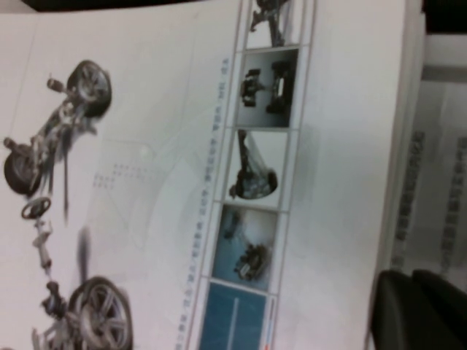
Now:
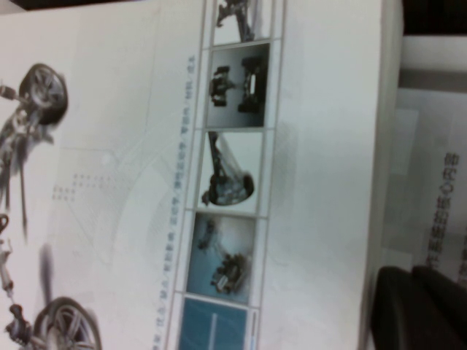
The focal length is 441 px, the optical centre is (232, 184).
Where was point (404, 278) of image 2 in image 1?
on the gripper
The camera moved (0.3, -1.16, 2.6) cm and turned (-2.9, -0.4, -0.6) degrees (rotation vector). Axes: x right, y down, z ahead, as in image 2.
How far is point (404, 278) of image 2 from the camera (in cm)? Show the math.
Same point in image 1: it moves with the camera, so can't triangulate
Depth ≈ 10.8 cm
